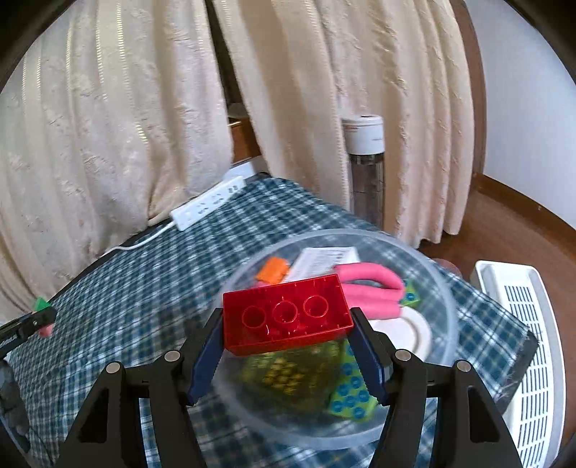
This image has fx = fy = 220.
The depth of the spot at (449, 112) is 65.5cm.
The depth of the spot at (201, 214) is 44.8cm.
The depth of the spot at (307, 120) is 44.5cm.
The depth of the spot at (287, 342) is 9.8cm.
The depth of the spot at (171, 275) is 31.8cm.
The depth of the spot at (207, 404) is 15.7cm.
The camera is separated from the spot at (297, 292) by 11.2cm.
Straight-line distance, the spot at (449, 112) to the spot at (201, 214): 109.3cm.
